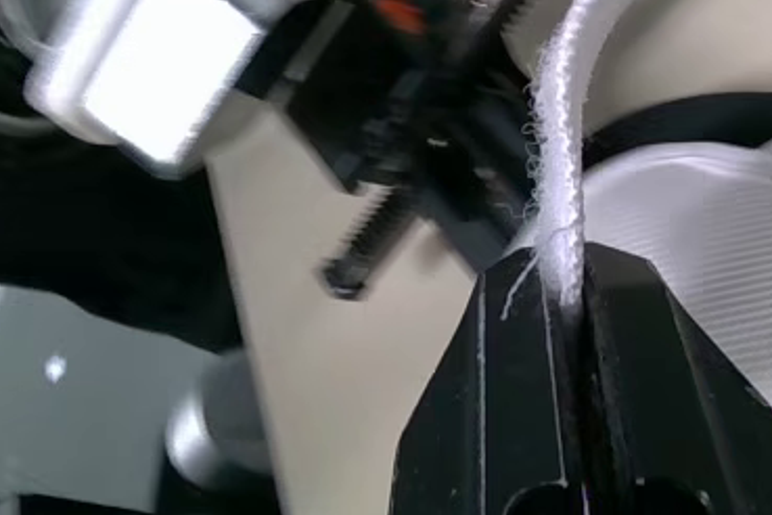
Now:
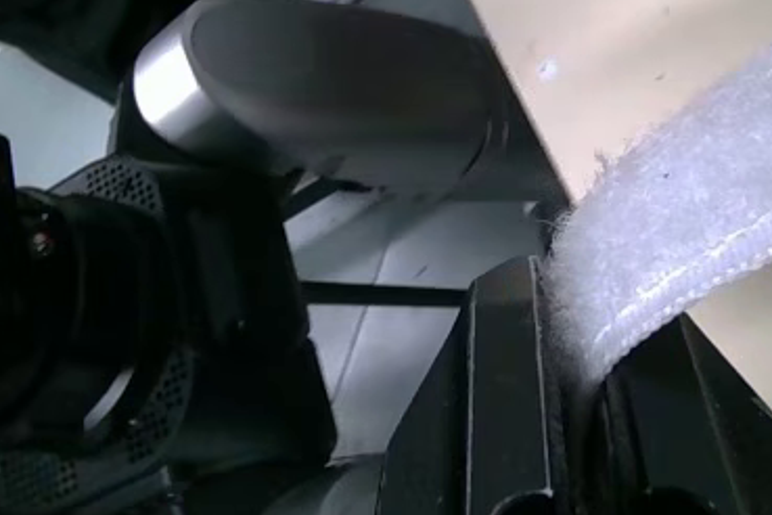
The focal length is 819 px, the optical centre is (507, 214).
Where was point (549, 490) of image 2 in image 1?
on the gripper
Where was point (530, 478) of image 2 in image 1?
on the gripper
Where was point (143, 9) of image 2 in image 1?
hidden
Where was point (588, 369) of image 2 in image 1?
moved
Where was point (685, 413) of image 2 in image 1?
on the gripper
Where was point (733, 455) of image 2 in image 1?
on the gripper
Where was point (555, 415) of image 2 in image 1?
on the gripper
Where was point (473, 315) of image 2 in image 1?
on the gripper
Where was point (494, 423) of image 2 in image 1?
on the gripper
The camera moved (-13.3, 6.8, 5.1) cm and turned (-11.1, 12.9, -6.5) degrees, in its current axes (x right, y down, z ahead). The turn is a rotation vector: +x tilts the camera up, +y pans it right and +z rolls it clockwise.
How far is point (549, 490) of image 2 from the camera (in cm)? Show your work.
In image 1: it moves with the camera, so can't triangulate
Estimated depth ≈ 6.3 cm
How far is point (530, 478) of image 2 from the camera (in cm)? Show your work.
In image 1: it moves with the camera, so can't triangulate
Estimated depth ≈ 6.4 cm
